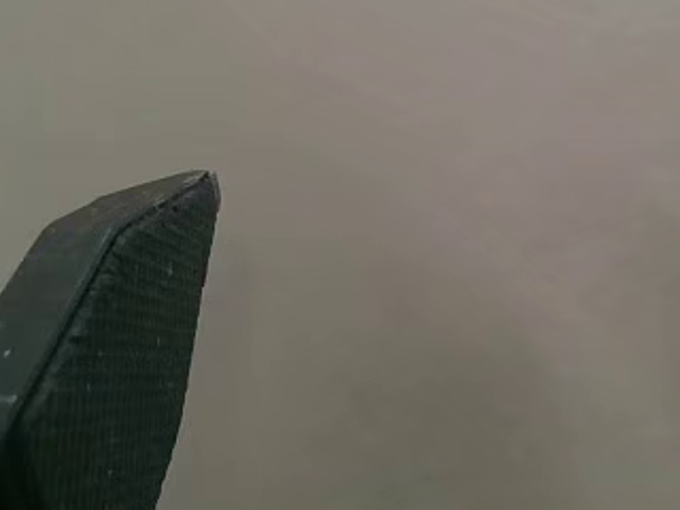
distance from camera to the spot at (402, 479): 11.9 centimetres.
closer: the spot at (86, 485) or the spot at (676, 353): The spot at (86, 485).
the spot at (500, 464) to the spot at (676, 353) straight line: 3.2 centimetres.
the spot at (500, 464) distance from viewpoint: 12.1 centimetres.
